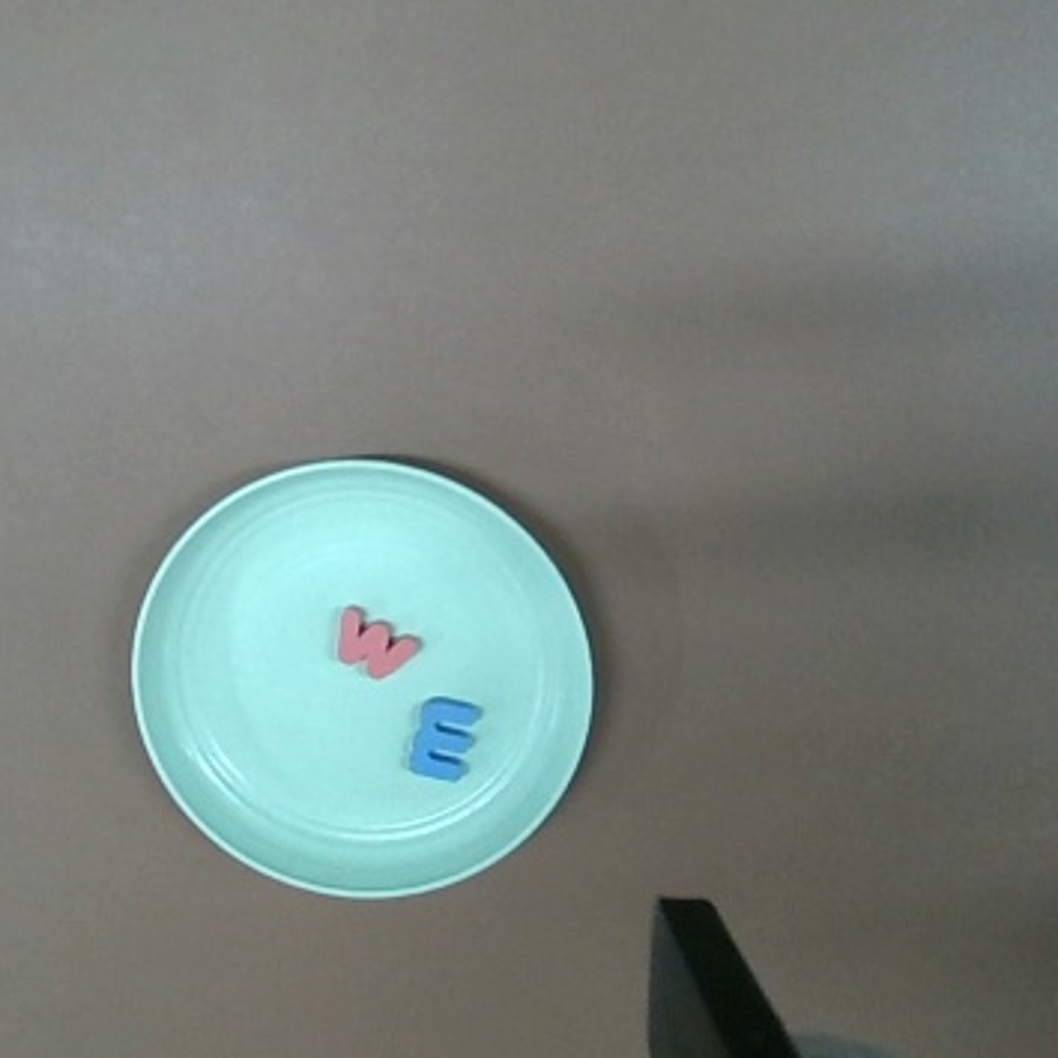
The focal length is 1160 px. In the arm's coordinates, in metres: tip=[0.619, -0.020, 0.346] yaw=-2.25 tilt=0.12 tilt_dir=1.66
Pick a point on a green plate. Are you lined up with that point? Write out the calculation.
Green plate: pixel (366, 772)
Where the gripper would land: (433, 523)
Offset right in the picture: about -0.032 m
Offset up in the picture: about -0.116 m
Picture right, in the arm's axes = (cos(yaw), sin(yaw)) = (cos(-2.25), sin(-2.25)) = (-0.628, -0.778)
Picture up, in the arm's axes = (-sin(yaw), cos(yaw)) = (0.778, -0.628)
Move = offset right * picture right + offset up * picture up = -0.032 * (-0.628, -0.778) + (-0.116) * (0.778, -0.628) = (-0.070, 0.098) m
Target = tip + move = (0.619, -0.020) + (-0.070, 0.098) = (0.549, 0.078) m
Length of the move = sqrt((-0.070)^2 + 0.098^2) = 0.120 m
Lined up (within 0.02 m)? 0.120 >= 0.02, so no
